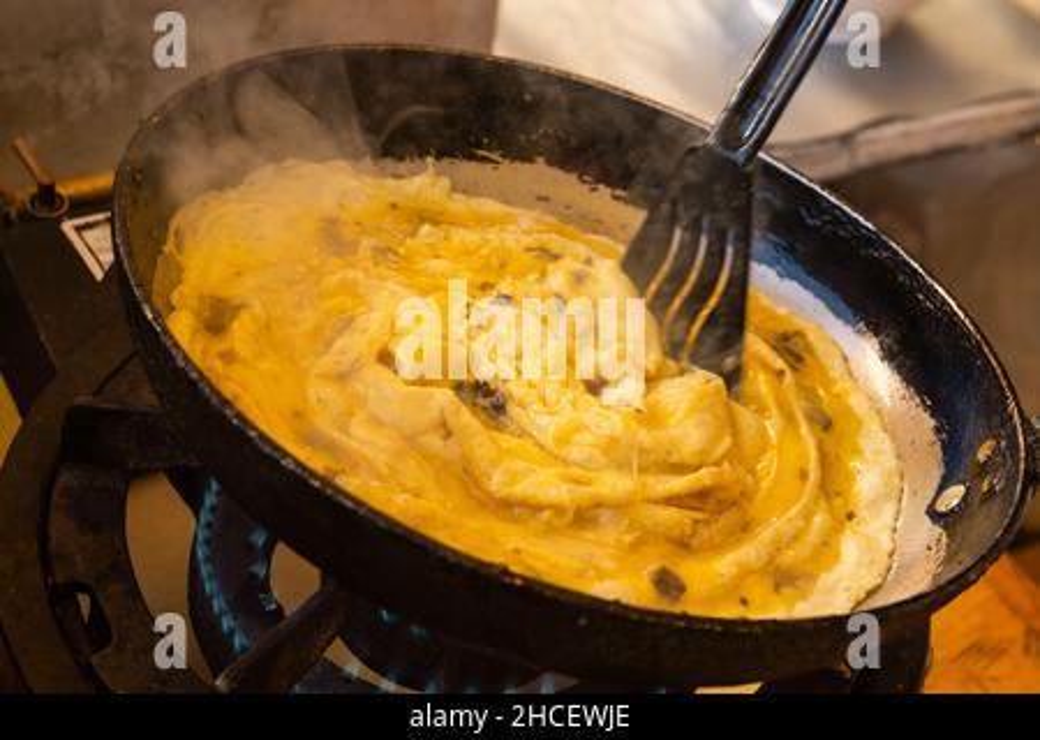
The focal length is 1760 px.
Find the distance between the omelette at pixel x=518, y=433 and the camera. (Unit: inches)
21.2 in.
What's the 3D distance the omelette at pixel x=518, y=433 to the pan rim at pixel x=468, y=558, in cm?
11.1 cm.
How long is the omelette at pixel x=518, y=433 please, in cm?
24.3 cm.
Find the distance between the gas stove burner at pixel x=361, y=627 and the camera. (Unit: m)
0.555 m.
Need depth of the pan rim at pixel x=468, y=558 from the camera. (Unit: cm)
43.2 cm.
